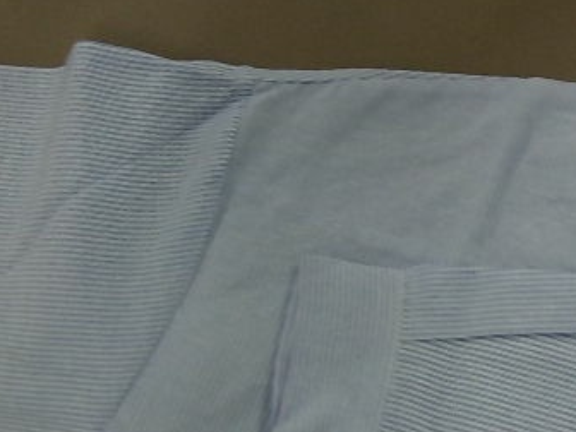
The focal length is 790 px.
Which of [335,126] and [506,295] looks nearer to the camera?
[506,295]

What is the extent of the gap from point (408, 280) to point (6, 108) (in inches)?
8.25

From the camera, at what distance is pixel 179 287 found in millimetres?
352

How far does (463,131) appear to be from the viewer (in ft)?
1.147

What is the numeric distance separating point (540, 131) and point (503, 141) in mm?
17

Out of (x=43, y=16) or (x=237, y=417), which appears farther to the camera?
(x=43, y=16)

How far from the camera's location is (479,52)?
14.19 inches

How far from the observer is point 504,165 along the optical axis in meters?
0.341

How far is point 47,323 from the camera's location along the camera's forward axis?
35.8 centimetres

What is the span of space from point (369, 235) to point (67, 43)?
179 mm

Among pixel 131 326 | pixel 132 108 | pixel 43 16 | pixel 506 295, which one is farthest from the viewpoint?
pixel 43 16

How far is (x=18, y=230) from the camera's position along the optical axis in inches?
14.76

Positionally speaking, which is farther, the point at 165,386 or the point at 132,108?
the point at 132,108

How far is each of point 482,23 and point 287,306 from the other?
0.159 meters

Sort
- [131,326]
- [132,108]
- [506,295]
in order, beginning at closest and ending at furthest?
[506,295] → [131,326] → [132,108]

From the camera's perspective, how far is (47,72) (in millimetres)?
398

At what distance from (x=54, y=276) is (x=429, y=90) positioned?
0.187 m

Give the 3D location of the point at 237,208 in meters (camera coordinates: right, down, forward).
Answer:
(-0.022, -0.003, 0.359)

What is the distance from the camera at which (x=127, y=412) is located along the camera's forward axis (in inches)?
13.27

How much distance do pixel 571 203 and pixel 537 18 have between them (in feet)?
0.300

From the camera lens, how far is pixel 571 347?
12.21 inches

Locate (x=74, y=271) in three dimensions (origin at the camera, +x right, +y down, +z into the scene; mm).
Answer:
(-93, 25, 363)

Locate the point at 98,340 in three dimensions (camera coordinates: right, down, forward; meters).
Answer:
(-0.080, 0.053, 0.351)
